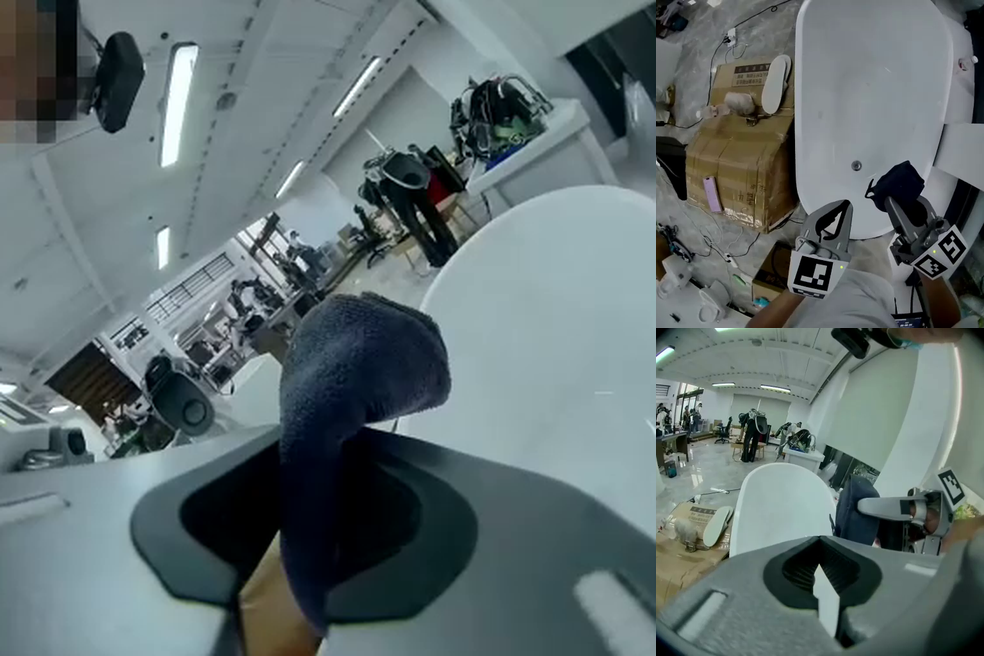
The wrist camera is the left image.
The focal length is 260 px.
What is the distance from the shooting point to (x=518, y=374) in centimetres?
75.3

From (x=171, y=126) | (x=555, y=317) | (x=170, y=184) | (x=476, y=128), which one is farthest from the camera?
(x=170, y=184)

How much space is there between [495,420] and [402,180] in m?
2.146

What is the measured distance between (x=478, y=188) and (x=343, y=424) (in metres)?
1.126

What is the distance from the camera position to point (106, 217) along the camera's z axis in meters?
2.257

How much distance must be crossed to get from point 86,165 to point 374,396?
9.404 ft

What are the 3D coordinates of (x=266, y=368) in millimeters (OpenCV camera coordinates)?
(-567, 381, 2421)

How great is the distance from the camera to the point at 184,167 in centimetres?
263.6

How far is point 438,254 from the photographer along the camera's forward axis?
2.576 m

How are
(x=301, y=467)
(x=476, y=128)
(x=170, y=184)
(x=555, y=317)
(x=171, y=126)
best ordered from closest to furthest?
(x=301, y=467)
(x=555, y=317)
(x=476, y=128)
(x=171, y=126)
(x=170, y=184)

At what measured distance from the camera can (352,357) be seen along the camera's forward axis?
82mm

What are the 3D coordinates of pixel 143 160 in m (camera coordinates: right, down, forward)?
(-1.886, -1.679, 2.011)

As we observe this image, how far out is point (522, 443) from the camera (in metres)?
0.698

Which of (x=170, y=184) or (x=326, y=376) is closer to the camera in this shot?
(x=326, y=376)

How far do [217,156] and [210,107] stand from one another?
0.895 meters

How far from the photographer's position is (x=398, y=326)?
0.090 metres

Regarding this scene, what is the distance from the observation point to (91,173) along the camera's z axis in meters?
1.613

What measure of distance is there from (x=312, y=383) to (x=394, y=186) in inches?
105.69

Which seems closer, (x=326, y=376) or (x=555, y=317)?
(x=326, y=376)

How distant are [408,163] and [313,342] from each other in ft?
8.548

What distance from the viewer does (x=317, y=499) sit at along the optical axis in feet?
0.270

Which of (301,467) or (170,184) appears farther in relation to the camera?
(170,184)

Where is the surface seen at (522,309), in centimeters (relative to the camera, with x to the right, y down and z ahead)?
(62.6, -4.8, 74.7)
